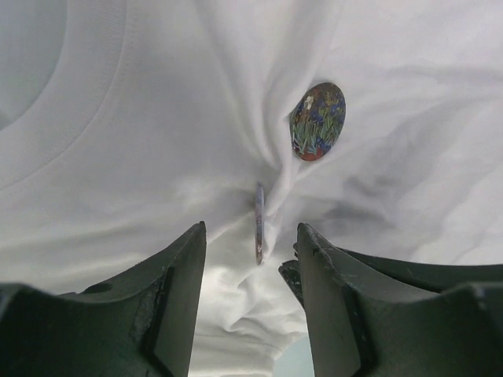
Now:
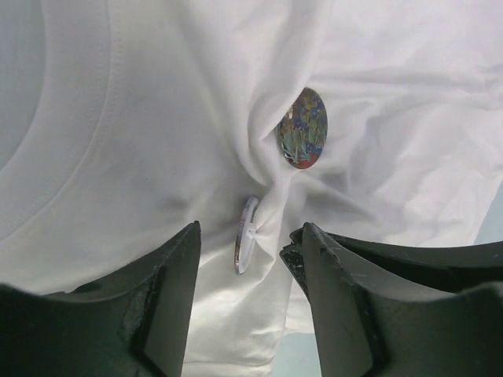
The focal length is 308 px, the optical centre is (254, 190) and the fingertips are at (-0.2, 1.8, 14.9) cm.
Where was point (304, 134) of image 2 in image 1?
[317, 128]
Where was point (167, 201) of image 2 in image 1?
[173, 173]
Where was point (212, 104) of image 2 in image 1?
[226, 78]
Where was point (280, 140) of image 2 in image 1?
[292, 128]
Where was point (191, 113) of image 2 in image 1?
[203, 86]
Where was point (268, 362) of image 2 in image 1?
[277, 350]
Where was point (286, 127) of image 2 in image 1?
[301, 117]
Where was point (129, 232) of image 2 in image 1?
[134, 197]
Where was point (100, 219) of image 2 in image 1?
[107, 179]
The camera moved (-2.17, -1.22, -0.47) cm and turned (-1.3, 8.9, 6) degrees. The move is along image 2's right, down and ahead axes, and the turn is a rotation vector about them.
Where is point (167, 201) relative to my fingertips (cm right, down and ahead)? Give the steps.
Same point in image 1: (173, 173)
Lens distortion: small
With the camera's turn undone = (173, 173) rotated by (1.3, -8.9, -6) degrees = (117, 176)
Shift in x = 117 − 167 = -50 px
Pixels from centre = 117 − 254 = -137 px
Depth = (focal length × move right − pixels from centre × move ahead) / shift = (308 × (-2.17) − (-137) × (-0.47)) / (-50) = (-668.36 − 64.39) / (-50) = -732.75 / (-50) = 14.7 cm
Right of the camera = (x − centre x) × depth / focal length = (167 − 254) × 14.7 / 308 = -4.2 cm
Down from the camera = (y − centre y) × depth / focal length = (201 − 190) × 14.7 / 308 = 0.5 cm
Offset = (right, down, depth) − fingertips = (-4.2, 0.5, 14.7) − (-0.2, 1.8, 14.9) = (-4.0, -1.3, -0.2) cm
Between the fingers? maybe
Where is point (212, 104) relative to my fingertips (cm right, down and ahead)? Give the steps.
Same point in image 1: (226, 78)
Lens distortion: small
With the camera's turn undone = (226, 78) rotated by (1.3, -8.9, -6) degrees = (164, 73)
Shift in x = 164 − 212 = -48 px
Pixels from centre = 164 − 254 = -90 px
Depth = (focal length × move right − pixels from centre × move ahead) / shift = (308 × (-2.17) − (-90) × (-0.47)) / (-48) = (-668.36 − 42.3) / (-48) = -710.66 / (-48) = 14.8 cm
Right of the camera = (x − centre x) × depth / focal length = (212 − 254) × 14.8 / 308 = -2.0 cm
Down from the camera = (y − centre y) × depth / focal length = (104 − 190) × 14.8 / 308 = -4.1 cm
Offset = (right, down, depth) − fingertips = (-2.0, -4.1, 14.8) − (-0.2, 1.8, 14.9) = (-1.8, -5.9, -0.1) cm
Between the fingers? no
